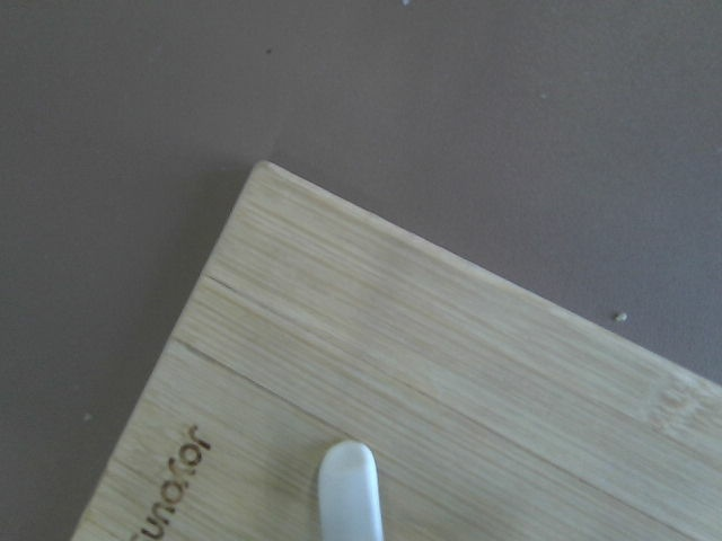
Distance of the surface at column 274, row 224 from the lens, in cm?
16.2 centimetres.
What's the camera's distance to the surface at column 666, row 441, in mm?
Close to 147 millimetres.
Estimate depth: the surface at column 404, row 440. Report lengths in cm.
Around 15.6 centimetres.
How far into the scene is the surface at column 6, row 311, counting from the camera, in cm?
The depth is 19.2 centimetres.
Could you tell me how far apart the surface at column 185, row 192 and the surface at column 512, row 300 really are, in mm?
Roughly 116 millimetres in a straight line.
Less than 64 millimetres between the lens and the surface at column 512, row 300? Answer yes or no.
no
